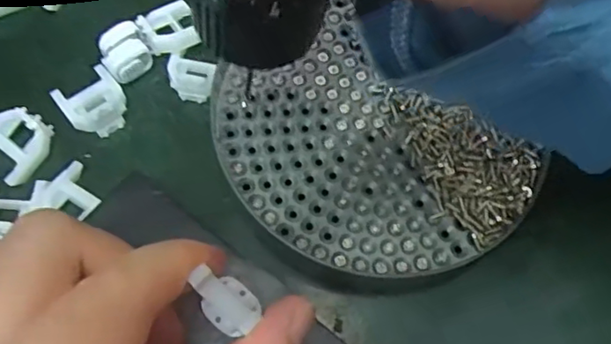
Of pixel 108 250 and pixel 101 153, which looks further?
pixel 101 153

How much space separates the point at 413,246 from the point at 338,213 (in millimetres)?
27

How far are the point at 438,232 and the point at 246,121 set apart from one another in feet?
0.251

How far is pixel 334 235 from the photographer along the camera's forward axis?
206mm

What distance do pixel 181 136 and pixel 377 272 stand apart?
0.086 meters

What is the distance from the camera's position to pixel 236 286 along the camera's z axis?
0.176 m

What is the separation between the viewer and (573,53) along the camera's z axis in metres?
0.116

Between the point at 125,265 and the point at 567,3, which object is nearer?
the point at 567,3

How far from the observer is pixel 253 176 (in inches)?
8.33

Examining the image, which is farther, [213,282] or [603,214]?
[603,214]

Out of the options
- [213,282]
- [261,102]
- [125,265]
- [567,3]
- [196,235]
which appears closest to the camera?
[567,3]

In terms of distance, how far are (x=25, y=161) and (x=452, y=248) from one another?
5.83 inches

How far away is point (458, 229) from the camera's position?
210 mm

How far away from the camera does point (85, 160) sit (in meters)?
0.220

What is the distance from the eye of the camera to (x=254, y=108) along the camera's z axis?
0.724 ft

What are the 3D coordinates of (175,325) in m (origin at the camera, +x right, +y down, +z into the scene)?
(-0.036, 0.043, 0.173)

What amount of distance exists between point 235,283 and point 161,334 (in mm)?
24

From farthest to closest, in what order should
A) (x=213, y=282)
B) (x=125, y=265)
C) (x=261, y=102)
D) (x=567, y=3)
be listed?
(x=261, y=102), (x=213, y=282), (x=125, y=265), (x=567, y=3)

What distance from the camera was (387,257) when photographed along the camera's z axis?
0.205m

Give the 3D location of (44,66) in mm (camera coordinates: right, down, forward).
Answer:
(-97, -39, 232)

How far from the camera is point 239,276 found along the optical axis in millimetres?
181

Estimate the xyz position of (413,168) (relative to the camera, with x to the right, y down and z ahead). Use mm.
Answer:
(37, -1, 216)
